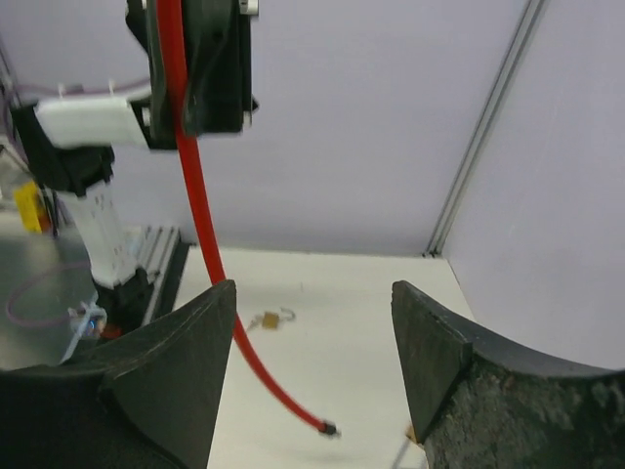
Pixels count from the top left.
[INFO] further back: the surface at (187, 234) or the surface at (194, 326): surface at (187, 234)
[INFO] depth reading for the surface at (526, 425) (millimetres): 57
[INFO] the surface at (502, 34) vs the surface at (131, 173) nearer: surface at (502, 34)
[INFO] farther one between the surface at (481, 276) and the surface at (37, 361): surface at (481, 276)
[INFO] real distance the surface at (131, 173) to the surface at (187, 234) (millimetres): 219
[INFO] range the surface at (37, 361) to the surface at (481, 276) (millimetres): 936
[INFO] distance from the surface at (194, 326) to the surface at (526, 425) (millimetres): 75
